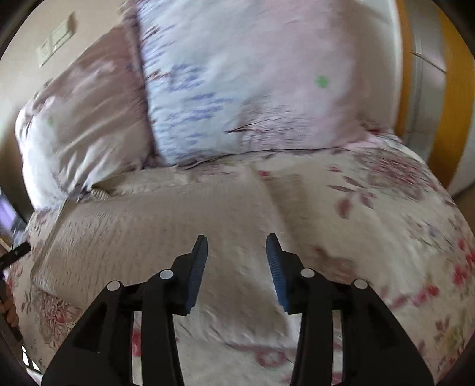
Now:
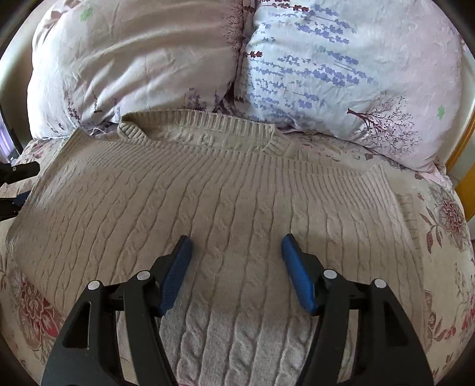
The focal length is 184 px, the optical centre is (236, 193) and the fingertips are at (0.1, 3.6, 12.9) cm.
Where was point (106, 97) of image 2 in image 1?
[79, 175]
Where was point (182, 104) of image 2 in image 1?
[121, 169]
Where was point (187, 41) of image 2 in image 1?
[113, 127]
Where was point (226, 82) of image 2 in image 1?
[145, 145]
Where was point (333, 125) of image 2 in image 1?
[221, 147]
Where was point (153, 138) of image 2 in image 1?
[112, 195]
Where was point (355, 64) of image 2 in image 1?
[213, 96]
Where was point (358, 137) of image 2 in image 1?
[250, 146]
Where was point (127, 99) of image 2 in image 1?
[91, 174]
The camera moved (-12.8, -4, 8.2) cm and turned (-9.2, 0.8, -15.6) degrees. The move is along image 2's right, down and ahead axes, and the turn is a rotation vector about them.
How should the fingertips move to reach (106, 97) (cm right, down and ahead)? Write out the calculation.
Same point in image 1: (79, 175)
Lens distortion: too large to triangulate
Depth ≈ 17.0 cm
Right of the camera ≈ -17.1 cm
Down from the camera ≈ -12.6 cm
Offset = (right, down, depth) − fingertips = (-17.1, -12.6, 17.0) − (0.1, 3.6, 12.9) = (-17.2, -16.2, 4.1) cm
Is that point where the fingertips would close? no
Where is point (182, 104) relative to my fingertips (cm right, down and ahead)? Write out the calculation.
Same point in image 1: (121, 169)
Lens distortion: too large to triangulate
Depth ≈ 19.0 cm
Right of the camera ≈ -6.3 cm
Down from the camera ≈ -10.5 cm
Offset = (right, down, depth) − fingertips = (-6.3, -10.5, 19.0) − (0.1, 3.6, 12.9) = (-6.4, -14.1, 6.1) cm
Is that point where the fingertips would close? no
